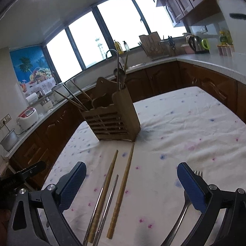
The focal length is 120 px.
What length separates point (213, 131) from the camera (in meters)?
0.193

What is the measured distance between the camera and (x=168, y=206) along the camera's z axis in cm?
12.3

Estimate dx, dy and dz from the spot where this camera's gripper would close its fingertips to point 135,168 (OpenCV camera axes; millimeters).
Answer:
(15, 44, 86)

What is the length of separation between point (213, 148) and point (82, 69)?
2.017m

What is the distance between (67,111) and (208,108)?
1.436 meters

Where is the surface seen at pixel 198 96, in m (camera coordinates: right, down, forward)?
(0.258, -0.094, 0.331)

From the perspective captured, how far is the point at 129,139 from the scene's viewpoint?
28.8cm

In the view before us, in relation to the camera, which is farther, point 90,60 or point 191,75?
point 90,60

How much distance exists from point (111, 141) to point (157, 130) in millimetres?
131

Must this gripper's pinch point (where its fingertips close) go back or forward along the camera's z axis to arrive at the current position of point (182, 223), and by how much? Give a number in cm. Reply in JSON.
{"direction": "back", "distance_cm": 3.4}

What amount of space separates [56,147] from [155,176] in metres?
1.187

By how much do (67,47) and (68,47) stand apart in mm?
44

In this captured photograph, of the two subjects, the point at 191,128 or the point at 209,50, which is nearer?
the point at 191,128

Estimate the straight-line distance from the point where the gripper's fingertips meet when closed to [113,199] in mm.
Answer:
103

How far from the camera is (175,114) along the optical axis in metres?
0.302

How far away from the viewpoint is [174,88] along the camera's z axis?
3.412 ft

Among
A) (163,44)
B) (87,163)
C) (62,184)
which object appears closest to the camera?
(62,184)

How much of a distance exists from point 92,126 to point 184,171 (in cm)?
28.8

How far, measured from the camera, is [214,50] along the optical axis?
1.833 feet

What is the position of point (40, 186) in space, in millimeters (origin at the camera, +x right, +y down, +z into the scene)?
(-790, 572, 766)

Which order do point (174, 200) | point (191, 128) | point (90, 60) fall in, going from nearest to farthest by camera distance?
point (174, 200) < point (191, 128) < point (90, 60)

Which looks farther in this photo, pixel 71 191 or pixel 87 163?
pixel 87 163

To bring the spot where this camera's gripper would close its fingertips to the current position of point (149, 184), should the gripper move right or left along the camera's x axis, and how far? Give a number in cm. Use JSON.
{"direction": "right", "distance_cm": 3.3}

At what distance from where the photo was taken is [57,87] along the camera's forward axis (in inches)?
57.94

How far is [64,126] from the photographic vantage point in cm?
124.5

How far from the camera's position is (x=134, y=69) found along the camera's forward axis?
1.034 metres

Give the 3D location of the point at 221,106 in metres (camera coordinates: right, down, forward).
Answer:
(0.277, -0.052, 0.240)
